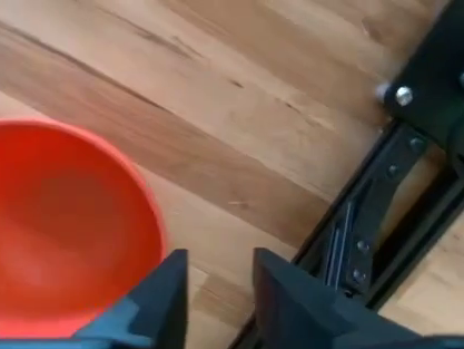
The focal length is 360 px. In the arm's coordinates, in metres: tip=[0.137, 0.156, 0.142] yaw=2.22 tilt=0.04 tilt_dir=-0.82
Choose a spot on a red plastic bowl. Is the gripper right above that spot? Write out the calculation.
Red plastic bowl: at (33, 233)
Going straight down, the gripper lands at: (214, 149)
Gap right in the image ≈ -0.128 m
Gap up in the image ≈ -0.058 m
Image right, in the arm's axes = (cos(yaw), sin(yaw)) = (cos(2.22), sin(2.22)) = (-0.605, 0.797)
Image up, in the arm's axes = (-sin(yaw), cos(yaw)) = (-0.797, -0.605)
Move = gap right × image right + gap up × image up = -0.128 × (-0.605, 0.797) + (-0.058) × (-0.797, -0.605) = (0.124, -0.067) m
Goal = tip + move = (0.137, 0.156) + (0.124, -0.067) = (0.261, 0.089) m
Distance to move = √(0.124² + (-0.067)²) = 0.141 m
Lined up (within 0.02 m)? 0.141 ≥ 0.02, so no
